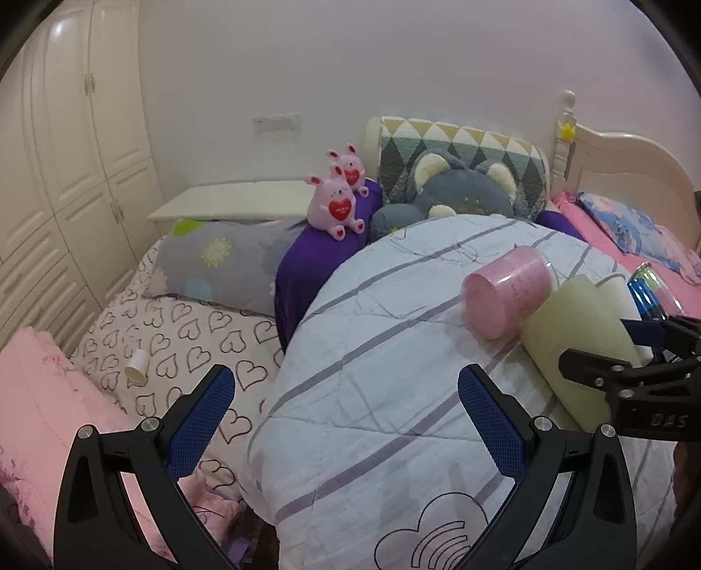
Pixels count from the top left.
[INFO] camera depth of the small paper cup at column 136, row 364: 23.3 in.
[INFO] depth excess of the heart-print sheet at column 184, row 325 over the quilt at column 373, row 329: 22.2 in.
[INFO] the point at column 269, row 505 camera depth: 4.7 in.
[INFO] depth to the grey plush at column 447, row 189: 29.9 in.
[INFO] the point at column 306, row 382 depth estimate: 6.9 in.
[INFO] the point at column 325, row 506 depth: 4.3 in.
